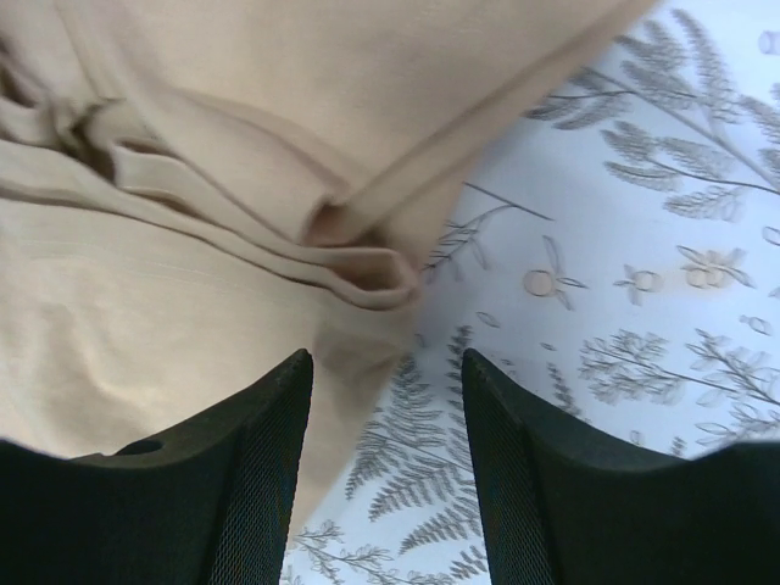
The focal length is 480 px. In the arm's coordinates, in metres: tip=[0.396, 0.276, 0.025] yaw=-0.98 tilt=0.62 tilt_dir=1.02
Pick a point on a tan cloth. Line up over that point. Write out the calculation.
Tan cloth: pixel (232, 173)
Going straight down, the gripper lands at: (391, 351)
Gap right in the picture ≈ -0.040 m
Gap up in the picture ≈ 0.057 m
Picture right, in the arm's axes = (cos(yaw), sin(yaw)) = (cos(-0.98), sin(-0.98)) = (0.557, -0.830)
Picture up, in the arm's axes = (-sin(yaw), cos(yaw)) = (0.830, 0.557)
Move = gap right × picture right + gap up × picture up = -0.040 × (0.557, -0.830) + 0.057 × (0.830, 0.557) = (0.025, 0.065) m
Goal = tip + move = (0.396, 0.276) + (0.025, 0.065) = (0.421, 0.341) m
Distance to move = √(0.025² + 0.065²) = 0.070 m
Lined up before moving (within 0.02 m)? 0.070 ≥ 0.02, so no
